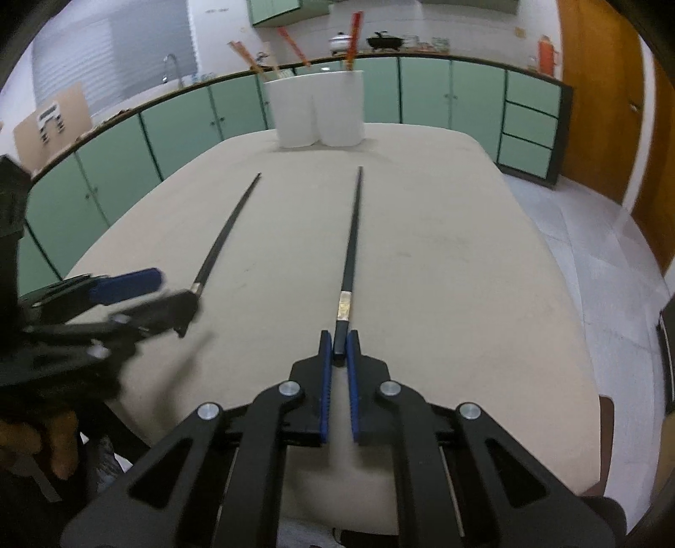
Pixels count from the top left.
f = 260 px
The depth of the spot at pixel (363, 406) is 8 centimeters.
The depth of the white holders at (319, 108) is 32 centimeters.
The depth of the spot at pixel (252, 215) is 23 centimeters.
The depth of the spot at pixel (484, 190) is 23 centimeters.
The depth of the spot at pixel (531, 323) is 12 centimeters.
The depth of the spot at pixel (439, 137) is 38 centimeters.
